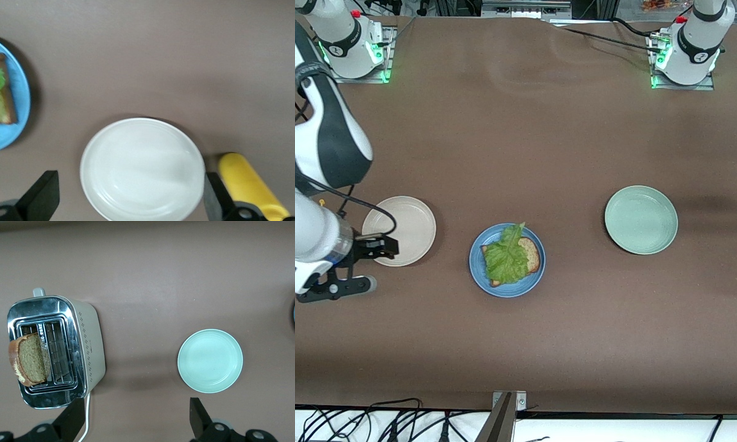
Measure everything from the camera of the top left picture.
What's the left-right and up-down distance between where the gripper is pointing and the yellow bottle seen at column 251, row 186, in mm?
Slide 140 mm to the right and 83 mm down.
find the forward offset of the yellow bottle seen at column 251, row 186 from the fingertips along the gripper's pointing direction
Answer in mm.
140 mm from the fingertips.
